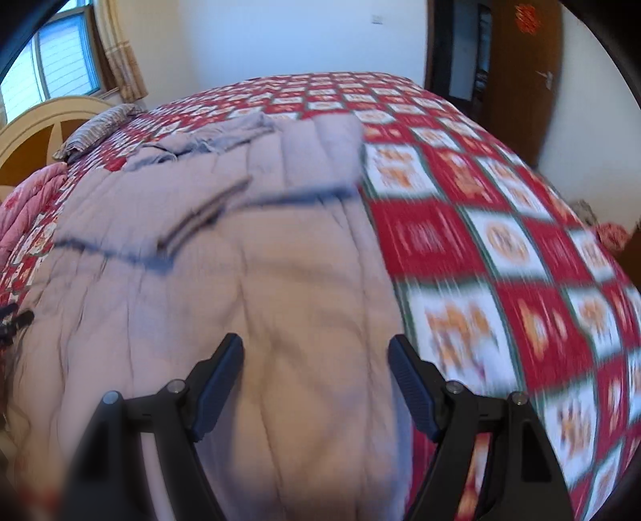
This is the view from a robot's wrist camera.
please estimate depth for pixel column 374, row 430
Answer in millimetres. 101 millimeters
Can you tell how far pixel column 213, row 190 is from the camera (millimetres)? 206 millimeters
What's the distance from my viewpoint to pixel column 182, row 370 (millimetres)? 127 millimeters
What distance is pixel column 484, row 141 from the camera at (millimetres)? 349 millimeters
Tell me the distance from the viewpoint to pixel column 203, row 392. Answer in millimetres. 71 millimeters
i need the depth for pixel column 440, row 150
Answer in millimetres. 311 millimeters
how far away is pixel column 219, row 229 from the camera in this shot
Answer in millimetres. 192 millimeters
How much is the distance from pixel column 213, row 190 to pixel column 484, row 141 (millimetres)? 491 millimeters
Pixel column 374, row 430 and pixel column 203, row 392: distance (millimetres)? 82 millimeters
